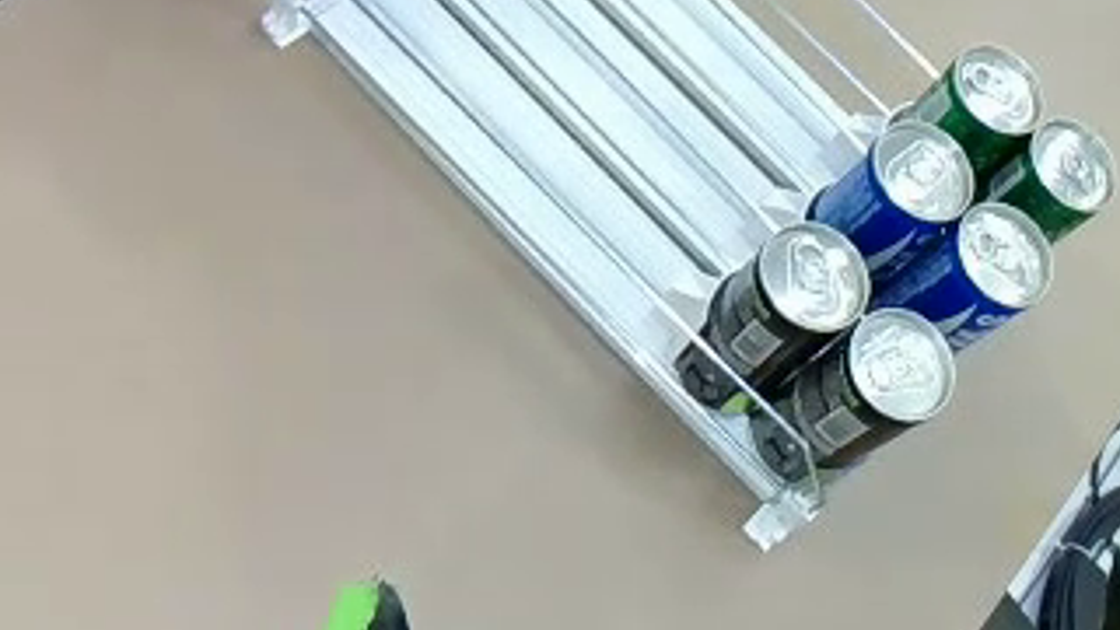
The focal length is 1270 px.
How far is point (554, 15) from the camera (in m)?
0.706
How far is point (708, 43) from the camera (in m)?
0.732
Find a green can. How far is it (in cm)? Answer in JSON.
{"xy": [1058, 180], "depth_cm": 59.3}
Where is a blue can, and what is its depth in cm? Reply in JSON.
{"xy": [894, 204], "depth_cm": 55.7}
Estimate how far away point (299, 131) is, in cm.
63.0
